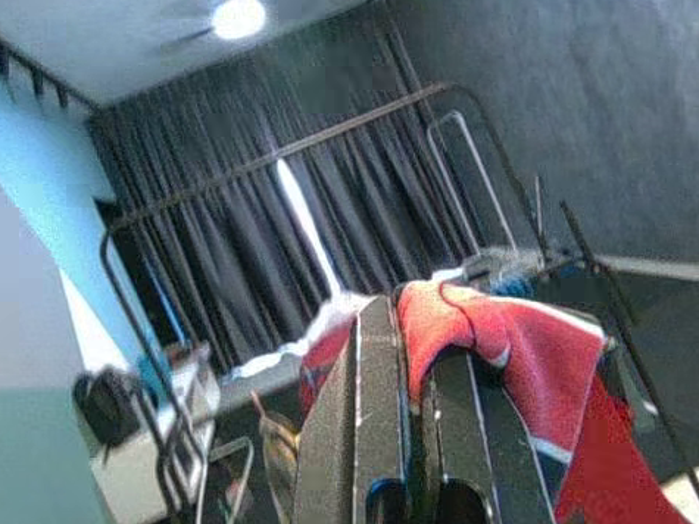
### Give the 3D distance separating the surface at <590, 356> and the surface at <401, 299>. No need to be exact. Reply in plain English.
About 3 centimeters, straight-line.

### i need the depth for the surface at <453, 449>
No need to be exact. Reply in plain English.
About 8 centimeters.

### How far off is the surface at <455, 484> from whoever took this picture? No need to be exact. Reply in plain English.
8 centimeters, roughly.

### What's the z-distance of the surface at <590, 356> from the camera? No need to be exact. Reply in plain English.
Looks like 8 centimeters.

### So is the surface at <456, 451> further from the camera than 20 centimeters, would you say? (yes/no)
No

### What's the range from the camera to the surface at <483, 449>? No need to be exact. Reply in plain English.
Estimated at 8 centimeters.

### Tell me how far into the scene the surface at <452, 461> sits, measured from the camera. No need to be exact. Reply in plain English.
Close to 8 centimeters.

